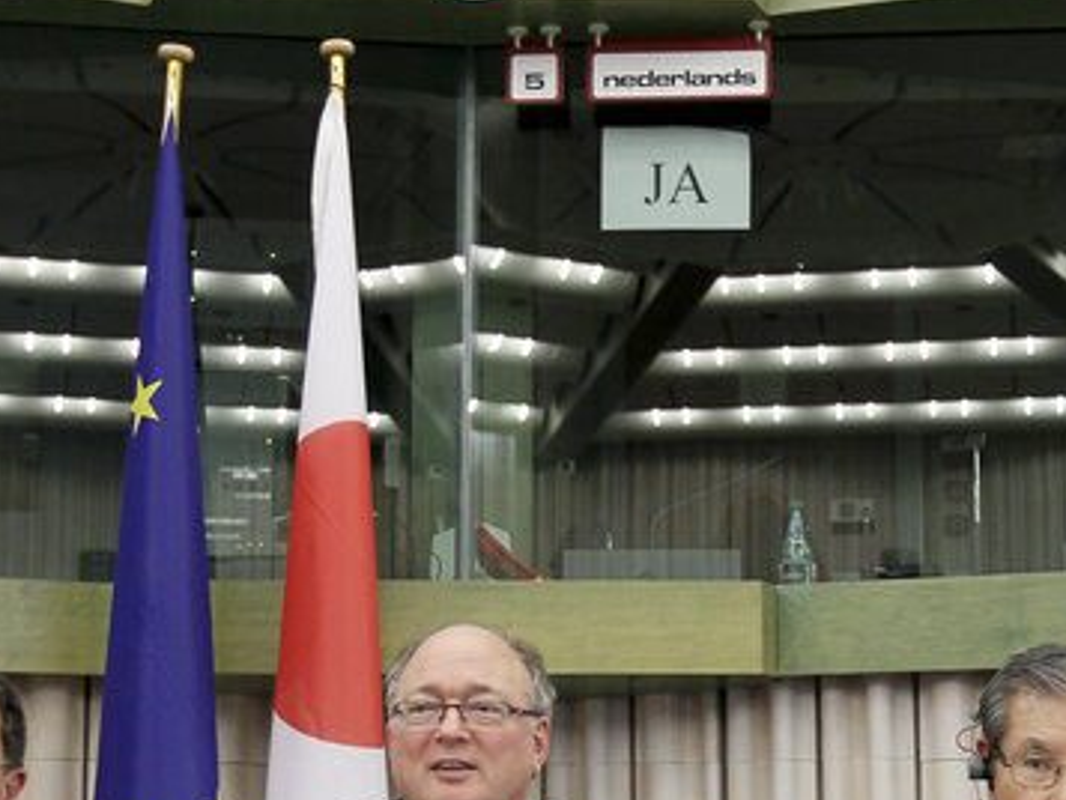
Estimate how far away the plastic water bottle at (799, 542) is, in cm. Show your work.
Opposite edges: (793, 499), (802, 585)
True span: about 19.7 cm
Span in pixels = sqrt((802 - 793)^2 + (585 - 499)^2) = 86 px
Focal length: about 2020 px
Depth = focal length * true span / span in pixels = 2020 * 19.7 / 86 = 462.7 cm
